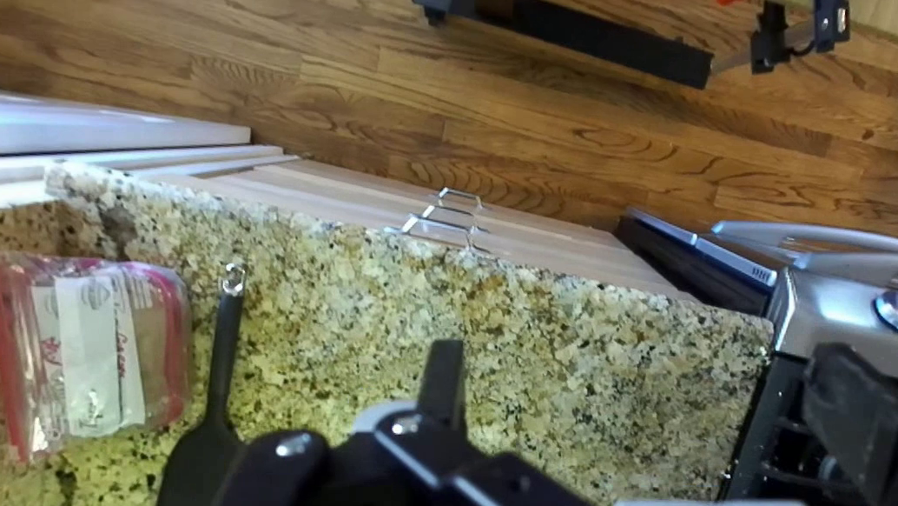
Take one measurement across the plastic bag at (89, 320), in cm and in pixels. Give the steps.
Physical size ≈ 17.5 cm
Endpoints: (78, 258), (109, 433)
Size in pixels = √((109 - 78)² + (433 - 258)²) = 178 px
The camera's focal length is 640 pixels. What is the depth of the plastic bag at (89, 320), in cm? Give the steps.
Depth = focal length · physical size / size in pixels = 640 · 17.5 / 178 = 62.9 cm
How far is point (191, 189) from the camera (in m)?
0.67
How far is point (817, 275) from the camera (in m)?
0.77
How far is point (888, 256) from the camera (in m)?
0.81
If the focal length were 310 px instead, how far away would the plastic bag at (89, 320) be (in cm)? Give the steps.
Depth = focal length · physical size / size in pixels = 310 · 17.5 / 178 = 30.5 cm
